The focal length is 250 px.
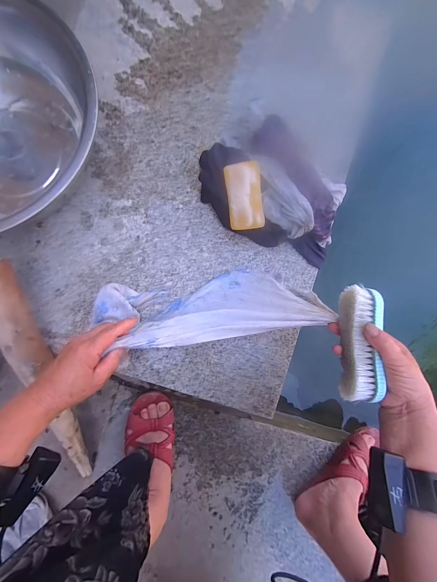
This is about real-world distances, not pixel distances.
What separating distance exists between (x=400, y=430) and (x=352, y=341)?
11.4cm

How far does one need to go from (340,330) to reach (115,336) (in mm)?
323

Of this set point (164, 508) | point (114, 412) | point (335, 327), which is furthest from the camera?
point (114, 412)

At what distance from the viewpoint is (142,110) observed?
1.573 feet

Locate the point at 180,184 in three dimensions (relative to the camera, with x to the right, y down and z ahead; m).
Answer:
(-0.074, -0.207, 0.476)

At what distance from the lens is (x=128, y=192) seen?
46.7 centimetres

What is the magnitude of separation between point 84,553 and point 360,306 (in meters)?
0.416

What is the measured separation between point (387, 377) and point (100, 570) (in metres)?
0.374

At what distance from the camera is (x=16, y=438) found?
0.264m

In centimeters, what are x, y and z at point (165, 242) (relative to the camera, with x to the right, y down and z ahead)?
(-10.1, -9.3, 46.7)

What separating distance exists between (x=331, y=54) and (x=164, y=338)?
25.57 inches

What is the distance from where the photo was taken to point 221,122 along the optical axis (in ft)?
1.604

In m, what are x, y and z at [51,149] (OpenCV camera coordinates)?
(-0.312, -0.265, 0.458)

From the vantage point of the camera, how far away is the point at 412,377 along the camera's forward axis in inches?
11.68

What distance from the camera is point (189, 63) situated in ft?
1.616

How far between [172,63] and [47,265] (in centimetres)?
46.5

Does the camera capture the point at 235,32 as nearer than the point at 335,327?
No

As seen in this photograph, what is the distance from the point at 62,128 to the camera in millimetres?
461

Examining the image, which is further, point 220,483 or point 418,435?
point 220,483

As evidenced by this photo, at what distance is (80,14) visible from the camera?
478 mm

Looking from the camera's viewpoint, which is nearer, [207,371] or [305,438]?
[207,371]

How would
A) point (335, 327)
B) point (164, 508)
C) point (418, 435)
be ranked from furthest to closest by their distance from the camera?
1. point (164, 508)
2. point (335, 327)
3. point (418, 435)

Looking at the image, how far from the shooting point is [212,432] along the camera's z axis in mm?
531
